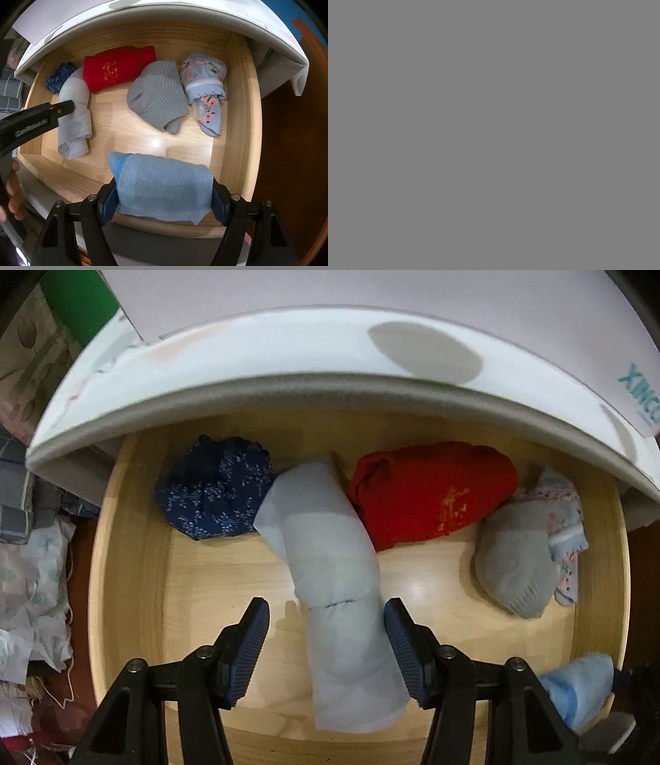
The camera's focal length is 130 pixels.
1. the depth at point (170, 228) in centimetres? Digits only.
10
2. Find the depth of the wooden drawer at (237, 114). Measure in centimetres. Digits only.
14
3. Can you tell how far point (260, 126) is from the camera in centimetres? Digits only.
10
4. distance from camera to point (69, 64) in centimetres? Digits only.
17
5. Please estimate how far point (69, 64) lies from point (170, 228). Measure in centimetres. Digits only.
32
